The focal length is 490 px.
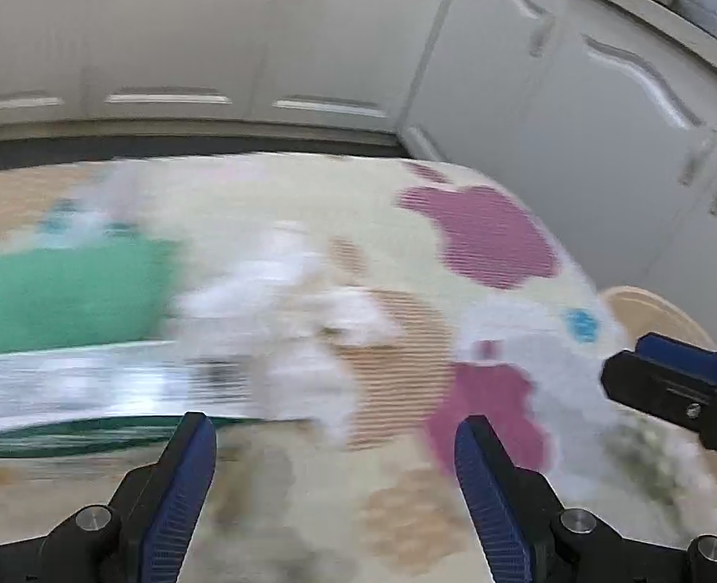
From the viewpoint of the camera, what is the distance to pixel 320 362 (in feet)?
0.736

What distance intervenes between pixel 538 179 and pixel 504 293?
29.17 inches

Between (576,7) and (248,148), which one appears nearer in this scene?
(576,7)

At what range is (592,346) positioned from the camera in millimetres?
310

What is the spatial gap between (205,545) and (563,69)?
39.51 inches

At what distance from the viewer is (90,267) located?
0.163 meters

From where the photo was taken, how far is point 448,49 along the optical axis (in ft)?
3.974

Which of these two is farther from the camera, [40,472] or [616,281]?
[616,281]

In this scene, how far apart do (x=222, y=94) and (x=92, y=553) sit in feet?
4.401

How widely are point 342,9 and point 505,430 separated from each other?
121.2cm

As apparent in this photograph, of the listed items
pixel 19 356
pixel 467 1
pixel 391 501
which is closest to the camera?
pixel 19 356

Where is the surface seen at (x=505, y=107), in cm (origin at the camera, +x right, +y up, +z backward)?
(33.8, 42.1, -103.9)

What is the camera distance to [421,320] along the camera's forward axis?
0.915 ft

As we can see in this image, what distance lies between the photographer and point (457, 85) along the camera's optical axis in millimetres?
1196

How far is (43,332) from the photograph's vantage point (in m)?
0.149

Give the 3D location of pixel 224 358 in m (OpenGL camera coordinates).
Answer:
(-0.046, -0.023, -0.166)

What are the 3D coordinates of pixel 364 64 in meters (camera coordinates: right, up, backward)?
(0.022, 0.641, -1.286)

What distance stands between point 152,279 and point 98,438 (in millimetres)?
67

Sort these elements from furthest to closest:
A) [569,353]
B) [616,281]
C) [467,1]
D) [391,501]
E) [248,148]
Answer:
[248,148] → [467,1] → [616,281] → [569,353] → [391,501]

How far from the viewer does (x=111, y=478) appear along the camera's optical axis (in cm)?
16.7

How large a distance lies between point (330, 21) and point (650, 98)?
82.5cm

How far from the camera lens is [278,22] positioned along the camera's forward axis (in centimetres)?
111.4

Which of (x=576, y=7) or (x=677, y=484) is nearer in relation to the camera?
(x=677, y=484)
